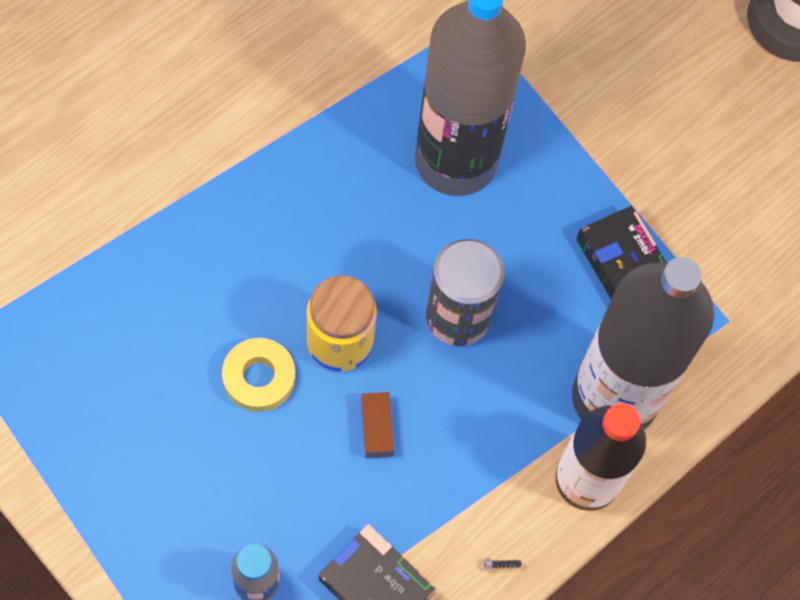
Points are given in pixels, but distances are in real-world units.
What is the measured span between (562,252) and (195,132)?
0.401 meters

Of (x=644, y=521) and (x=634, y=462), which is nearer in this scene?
(x=634, y=462)

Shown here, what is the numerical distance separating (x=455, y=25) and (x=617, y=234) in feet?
1.036

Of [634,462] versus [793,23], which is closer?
[634,462]

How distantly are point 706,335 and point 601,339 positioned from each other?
0.103 metres

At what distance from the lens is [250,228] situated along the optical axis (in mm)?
1650

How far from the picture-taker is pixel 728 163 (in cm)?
170.7

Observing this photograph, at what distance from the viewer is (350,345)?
1.526m

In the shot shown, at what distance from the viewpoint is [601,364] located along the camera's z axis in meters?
1.461

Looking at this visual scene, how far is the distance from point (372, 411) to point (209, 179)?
30.7 cm

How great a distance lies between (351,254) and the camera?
1645 millimetres

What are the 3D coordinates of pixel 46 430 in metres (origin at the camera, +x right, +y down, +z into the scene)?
(-0.340, 0.126, 1.559)

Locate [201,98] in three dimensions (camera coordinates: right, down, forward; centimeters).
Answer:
(-20.9, -21.2, 170.3)

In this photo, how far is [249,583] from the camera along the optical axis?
1.444 m

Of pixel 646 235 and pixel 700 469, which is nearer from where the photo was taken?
pixel 646 235

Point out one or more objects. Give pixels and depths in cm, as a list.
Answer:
- bottle (255,573): 143.0 cm

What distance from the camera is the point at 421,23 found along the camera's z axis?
68.96 inches

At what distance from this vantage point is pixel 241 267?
5.358ft
